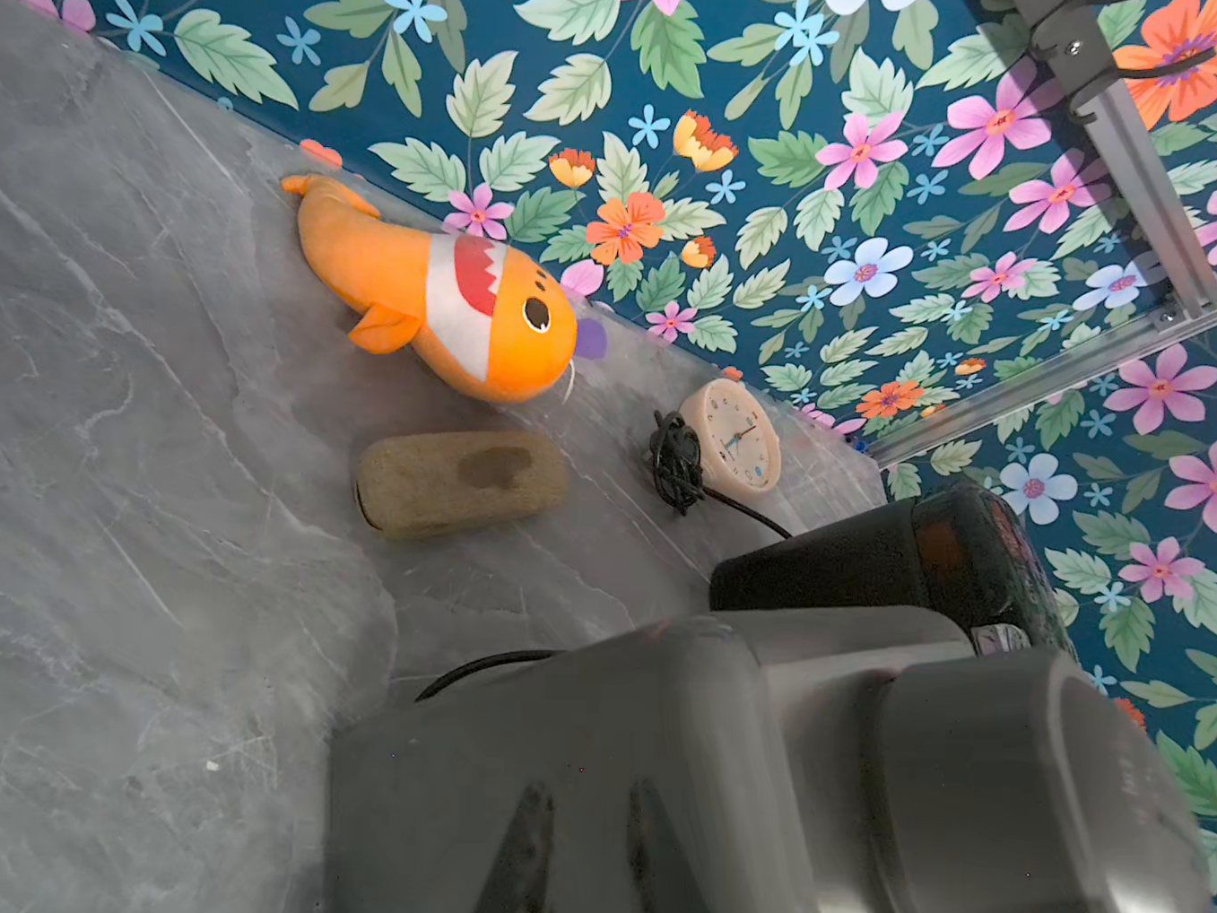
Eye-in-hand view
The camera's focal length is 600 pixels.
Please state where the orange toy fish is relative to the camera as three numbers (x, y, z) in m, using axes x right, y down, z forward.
-0.097, -0.106, 0.393

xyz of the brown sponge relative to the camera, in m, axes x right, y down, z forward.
-0.106, 0.010, 0.386

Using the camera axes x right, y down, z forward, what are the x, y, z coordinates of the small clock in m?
0.129, -0.058, 0.645

